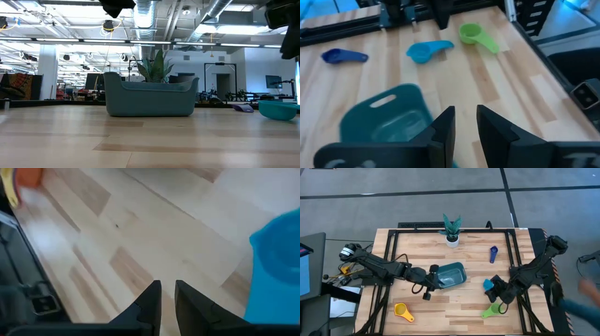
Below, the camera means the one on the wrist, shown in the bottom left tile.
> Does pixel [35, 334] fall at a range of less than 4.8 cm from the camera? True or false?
True
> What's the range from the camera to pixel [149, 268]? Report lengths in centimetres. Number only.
23.9
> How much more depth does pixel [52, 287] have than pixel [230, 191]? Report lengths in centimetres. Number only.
19.7
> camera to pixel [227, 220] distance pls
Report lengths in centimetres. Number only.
18.6
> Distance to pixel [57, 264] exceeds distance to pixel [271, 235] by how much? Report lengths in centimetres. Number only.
22.8
